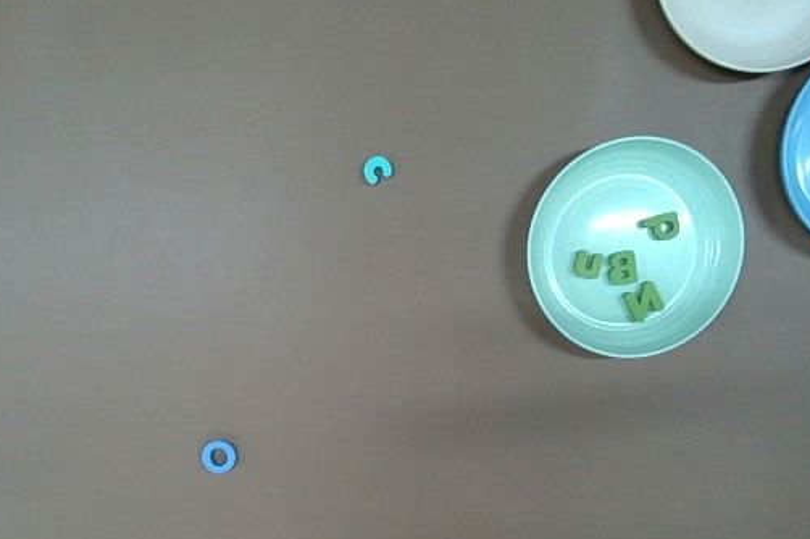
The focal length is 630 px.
| the green plate real width | 19 centimetres. |
| the green plate z distance from camera | 58 centimetres. |
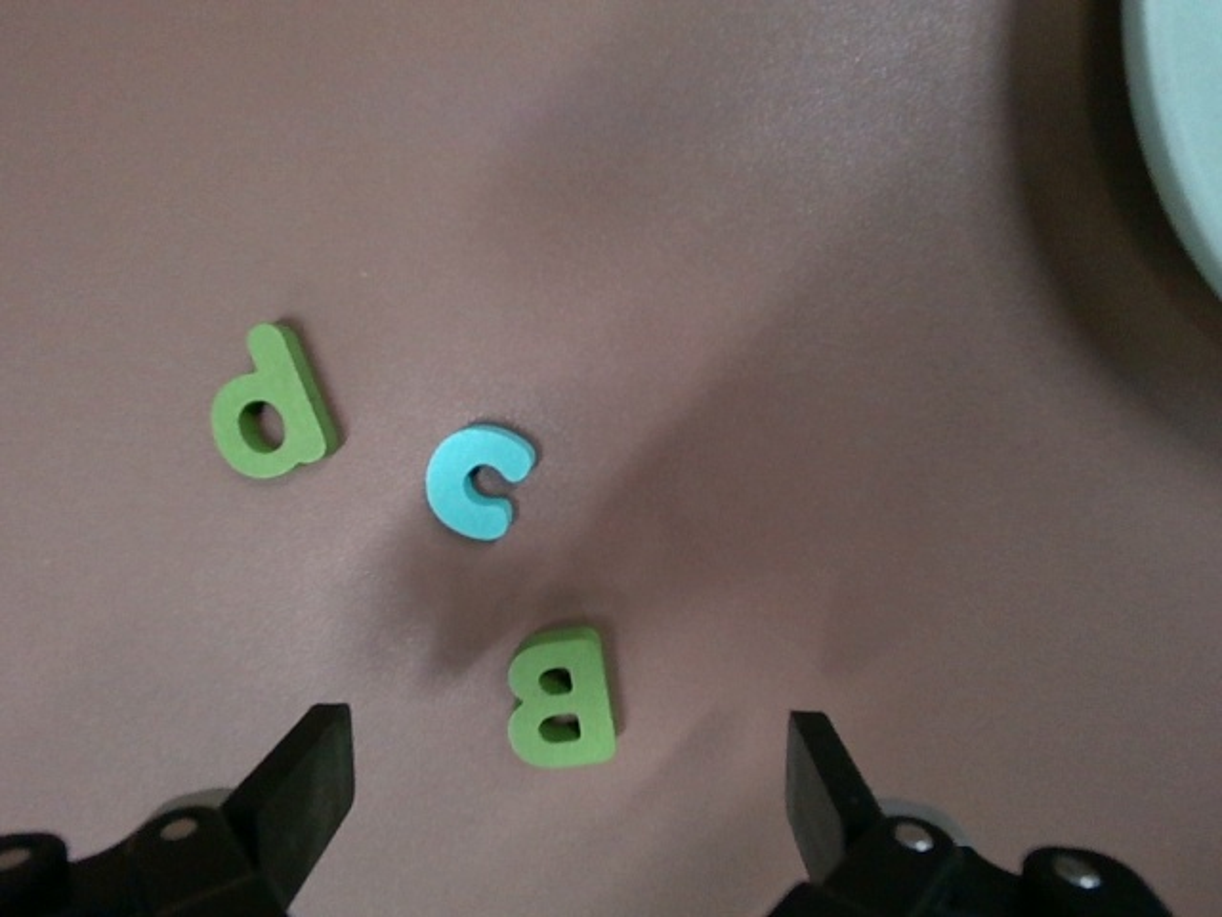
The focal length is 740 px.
| the small green letter near (562, 725) real width | 2 centimetres. |
| the small green letter near (562, 725) z distance from camera | 18 centimetres. |
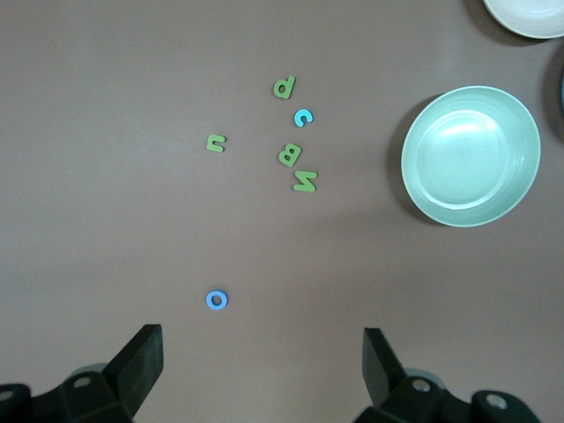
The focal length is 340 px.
| the small green letter near (288, 156) z distance from camera | 51 centimetres. |
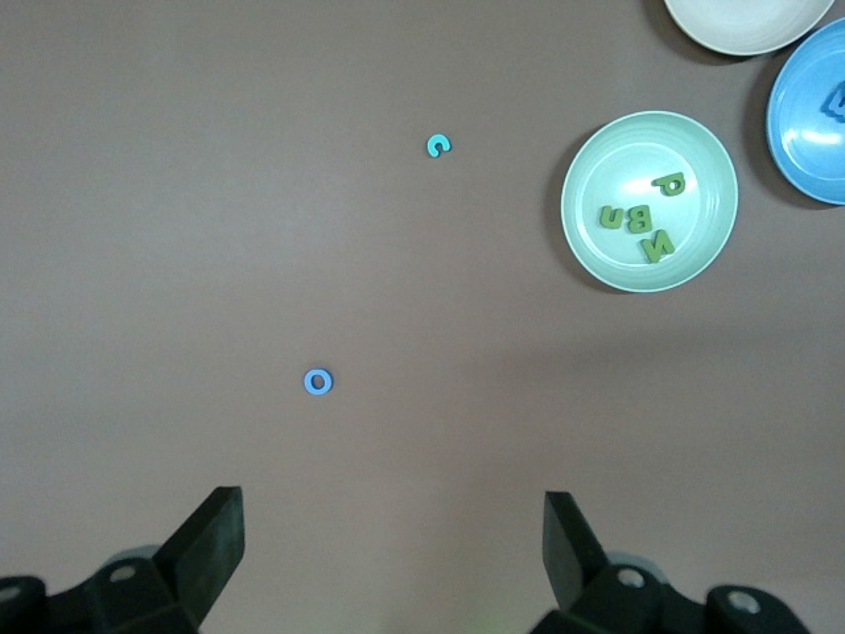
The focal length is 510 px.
| the small green letter near (662, 245) z distance from camera | 59 centimetres. |
